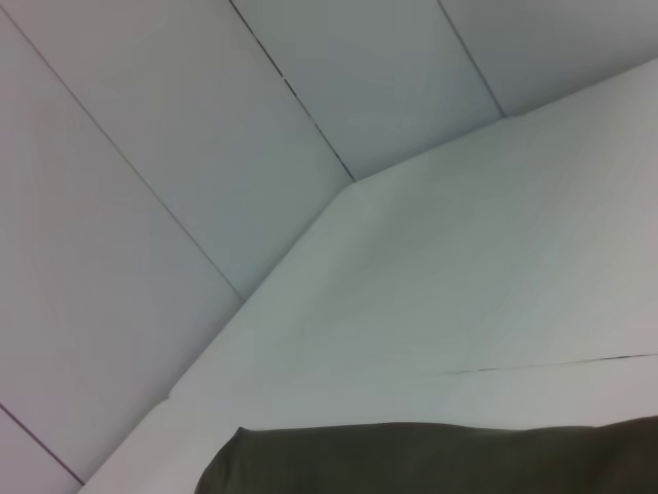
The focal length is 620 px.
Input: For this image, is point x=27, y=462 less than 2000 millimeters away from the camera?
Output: yep
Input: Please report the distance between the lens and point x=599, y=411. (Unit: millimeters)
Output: approx. 408 millimeters
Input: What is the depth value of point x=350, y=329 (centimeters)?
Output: approx. 73.9 centimeters
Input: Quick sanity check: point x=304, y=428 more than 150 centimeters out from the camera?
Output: nope
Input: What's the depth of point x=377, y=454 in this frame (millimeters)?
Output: approx. 513 millimeters
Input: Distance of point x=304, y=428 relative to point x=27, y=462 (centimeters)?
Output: approx. 47.3 centimeters
